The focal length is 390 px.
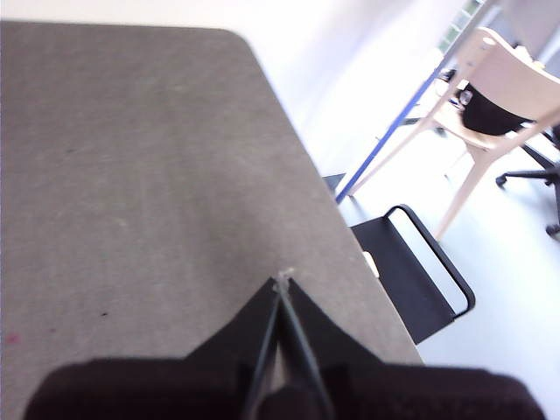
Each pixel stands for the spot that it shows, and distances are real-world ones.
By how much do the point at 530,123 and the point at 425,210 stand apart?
0.631 meters

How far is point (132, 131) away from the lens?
2.023 feet

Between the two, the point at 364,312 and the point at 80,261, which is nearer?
the point at 80,261

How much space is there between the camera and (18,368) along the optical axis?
1.296ft

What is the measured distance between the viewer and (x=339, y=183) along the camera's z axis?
1694 millimetres

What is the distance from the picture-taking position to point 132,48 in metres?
0.724

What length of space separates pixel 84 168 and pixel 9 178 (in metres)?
0.088

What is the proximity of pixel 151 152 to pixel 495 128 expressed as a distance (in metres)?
1.366

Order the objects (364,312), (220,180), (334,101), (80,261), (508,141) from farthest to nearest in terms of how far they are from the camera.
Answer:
(508,141) → (334,101) → (220,180) → (364,312) → (80,261)

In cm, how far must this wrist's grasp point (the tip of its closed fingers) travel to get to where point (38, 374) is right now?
39.1

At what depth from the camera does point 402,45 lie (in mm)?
1149

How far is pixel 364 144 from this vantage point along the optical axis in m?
1.560

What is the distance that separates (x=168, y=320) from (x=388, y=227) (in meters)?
0.880

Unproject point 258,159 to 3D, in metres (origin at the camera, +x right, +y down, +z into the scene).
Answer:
(-0.049, -0.085, 0.678)

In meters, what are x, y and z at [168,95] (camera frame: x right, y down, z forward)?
(-0.206, -0.197, 0.689)

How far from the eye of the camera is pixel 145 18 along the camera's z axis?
755 mm

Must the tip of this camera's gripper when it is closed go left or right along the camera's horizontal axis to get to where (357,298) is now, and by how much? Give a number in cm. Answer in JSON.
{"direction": "right", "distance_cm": 10.3}

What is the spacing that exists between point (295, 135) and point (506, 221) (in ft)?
5.829

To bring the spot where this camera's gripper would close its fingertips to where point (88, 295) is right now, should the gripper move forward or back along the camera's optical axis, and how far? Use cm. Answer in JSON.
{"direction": "forward", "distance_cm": 32.4}

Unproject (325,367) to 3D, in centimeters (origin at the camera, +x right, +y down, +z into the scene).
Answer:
(0.7, 3.0, 7.4)

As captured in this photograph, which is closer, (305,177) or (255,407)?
(255,407)

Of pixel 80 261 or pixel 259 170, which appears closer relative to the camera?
pixel 80 261

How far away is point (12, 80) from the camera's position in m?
0.591

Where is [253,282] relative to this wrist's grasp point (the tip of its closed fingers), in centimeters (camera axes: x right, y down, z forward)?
(-4.6, 7.5, 40.9)

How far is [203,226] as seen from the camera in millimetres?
565

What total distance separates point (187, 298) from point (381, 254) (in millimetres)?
766

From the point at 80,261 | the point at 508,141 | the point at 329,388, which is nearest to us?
the point at 329,388
